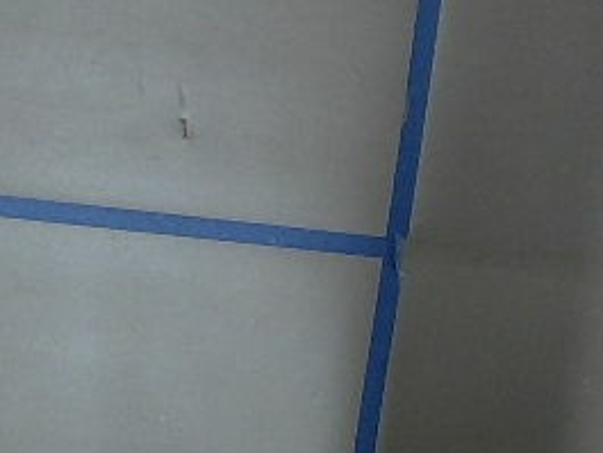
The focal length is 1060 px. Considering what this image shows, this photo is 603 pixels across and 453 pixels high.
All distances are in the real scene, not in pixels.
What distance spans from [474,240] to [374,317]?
59 millimetres

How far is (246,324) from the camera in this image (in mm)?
498

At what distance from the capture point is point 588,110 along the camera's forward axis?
47.6 centimetres

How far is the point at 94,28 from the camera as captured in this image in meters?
0.472

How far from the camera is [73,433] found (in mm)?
511

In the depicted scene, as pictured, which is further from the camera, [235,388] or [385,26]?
[235,388]

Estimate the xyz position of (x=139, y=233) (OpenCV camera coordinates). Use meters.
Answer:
(-0.075, 0.003, 0.490)

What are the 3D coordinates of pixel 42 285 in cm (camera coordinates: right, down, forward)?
(-12.2, 2.8, 49.6)

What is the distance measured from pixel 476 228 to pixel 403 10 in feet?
0.341

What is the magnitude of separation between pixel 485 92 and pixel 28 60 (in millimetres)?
204

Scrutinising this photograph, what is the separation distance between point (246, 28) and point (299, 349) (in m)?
0.150

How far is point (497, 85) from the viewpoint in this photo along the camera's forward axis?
1.555ft

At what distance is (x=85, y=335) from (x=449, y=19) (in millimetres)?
223

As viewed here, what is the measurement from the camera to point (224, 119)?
18.86 inches

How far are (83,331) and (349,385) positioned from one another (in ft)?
0.426

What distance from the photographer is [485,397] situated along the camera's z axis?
19.84 inches

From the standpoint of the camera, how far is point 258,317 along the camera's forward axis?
49.7cm

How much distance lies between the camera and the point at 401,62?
0.473 m

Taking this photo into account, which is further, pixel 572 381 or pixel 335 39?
pixel 572 381

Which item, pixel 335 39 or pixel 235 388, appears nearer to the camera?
pixel 335 39

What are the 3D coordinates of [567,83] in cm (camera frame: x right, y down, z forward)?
(11.8, -6.3, 47.3)
